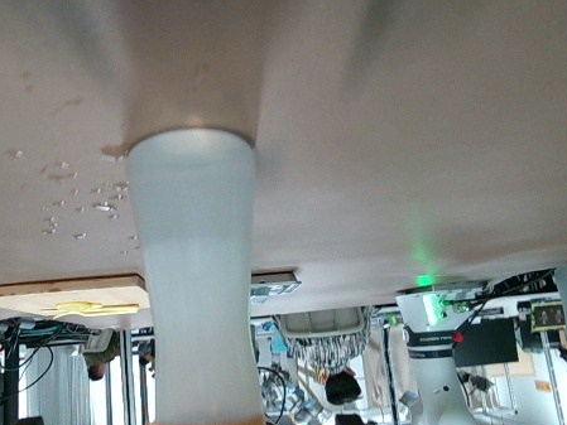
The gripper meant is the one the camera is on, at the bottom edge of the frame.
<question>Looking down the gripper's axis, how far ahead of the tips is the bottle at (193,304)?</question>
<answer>Looks like 7.1 centimetres.</answer>
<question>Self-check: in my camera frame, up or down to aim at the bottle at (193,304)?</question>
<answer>Direction: up.</answer>
